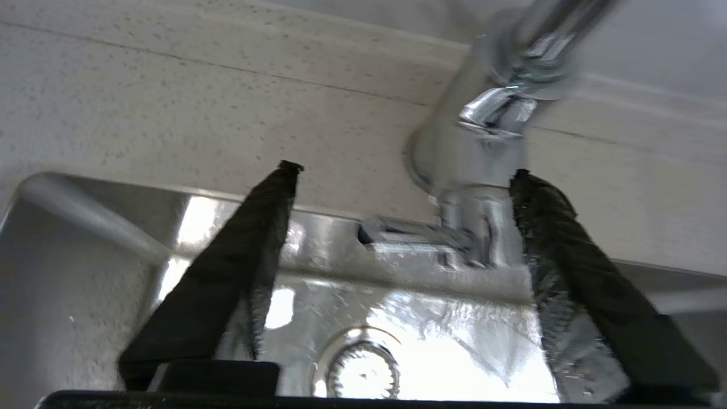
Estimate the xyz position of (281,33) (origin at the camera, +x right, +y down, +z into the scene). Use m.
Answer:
(-0.054, -0.112, 0.230)

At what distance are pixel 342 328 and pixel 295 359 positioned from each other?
0.191 ft

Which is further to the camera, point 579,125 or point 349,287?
point 349,287

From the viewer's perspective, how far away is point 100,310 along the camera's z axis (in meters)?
0.327

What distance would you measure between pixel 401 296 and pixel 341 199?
0.733ft

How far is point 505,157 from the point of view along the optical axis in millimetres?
161

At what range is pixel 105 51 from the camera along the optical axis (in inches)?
8.80

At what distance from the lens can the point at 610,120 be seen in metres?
0.249

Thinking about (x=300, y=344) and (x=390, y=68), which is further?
(x=300, y=344)

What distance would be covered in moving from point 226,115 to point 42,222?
134 millimetres

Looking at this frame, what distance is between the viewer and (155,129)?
219 millimetres

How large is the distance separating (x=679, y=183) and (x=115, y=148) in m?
0.368

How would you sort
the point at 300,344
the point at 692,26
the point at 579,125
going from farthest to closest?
the point at 300,344, the point at 579,125, the point at 692,26

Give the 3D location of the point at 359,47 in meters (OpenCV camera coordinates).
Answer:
(-0.005, -0.104, 0.231)

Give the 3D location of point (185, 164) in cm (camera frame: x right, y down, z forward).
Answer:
(-10.7, -2.9, 21.7)

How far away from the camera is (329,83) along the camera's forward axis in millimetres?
237

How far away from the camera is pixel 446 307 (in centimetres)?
42.2

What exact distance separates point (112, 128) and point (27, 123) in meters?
0.043

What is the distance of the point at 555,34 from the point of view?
0.121 meters

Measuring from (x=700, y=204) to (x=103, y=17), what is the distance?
0.410 m

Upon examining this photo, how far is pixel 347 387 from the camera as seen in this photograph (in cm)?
38.8

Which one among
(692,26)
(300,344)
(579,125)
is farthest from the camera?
(300,344)

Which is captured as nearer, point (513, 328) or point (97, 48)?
point (97, 48)
